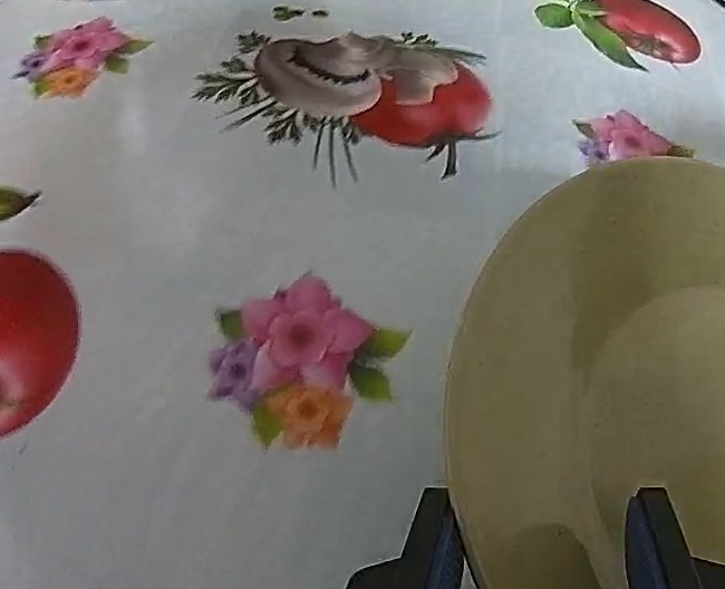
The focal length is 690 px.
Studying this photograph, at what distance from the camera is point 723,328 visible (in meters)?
0.154

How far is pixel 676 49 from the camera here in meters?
0.329

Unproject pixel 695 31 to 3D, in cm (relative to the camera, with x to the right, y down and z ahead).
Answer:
(18.5, -15.8, 34.6)

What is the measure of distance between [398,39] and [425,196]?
95 millimetres

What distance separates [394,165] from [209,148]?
68 mm

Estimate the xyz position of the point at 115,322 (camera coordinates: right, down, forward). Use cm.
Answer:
(-7.7, 0.8, 20.2)

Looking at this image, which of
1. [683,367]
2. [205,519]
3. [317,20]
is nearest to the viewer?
[683,367]

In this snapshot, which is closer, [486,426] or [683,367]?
[486,426]

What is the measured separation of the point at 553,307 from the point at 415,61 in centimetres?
17.8

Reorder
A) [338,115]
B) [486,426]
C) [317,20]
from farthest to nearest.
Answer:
[317,20], [338,115], [486,426]

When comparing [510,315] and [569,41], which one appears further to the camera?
[569,41]

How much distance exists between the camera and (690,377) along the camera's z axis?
14.8 centimetres

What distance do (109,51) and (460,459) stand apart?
0.238 metres

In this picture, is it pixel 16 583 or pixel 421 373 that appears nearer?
pixel 16 583

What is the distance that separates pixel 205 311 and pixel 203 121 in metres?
0.083

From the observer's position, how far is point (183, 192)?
0.231m

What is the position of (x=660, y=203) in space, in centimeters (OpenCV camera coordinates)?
(7.3, -2.3, 15.7)

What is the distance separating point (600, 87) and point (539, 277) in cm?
19.2

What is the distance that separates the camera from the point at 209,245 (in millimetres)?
220

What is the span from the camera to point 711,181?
0.160 meters

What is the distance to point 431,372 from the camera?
0.667 ft

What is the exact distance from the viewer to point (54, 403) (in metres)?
0.186

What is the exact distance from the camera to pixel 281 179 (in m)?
0.238
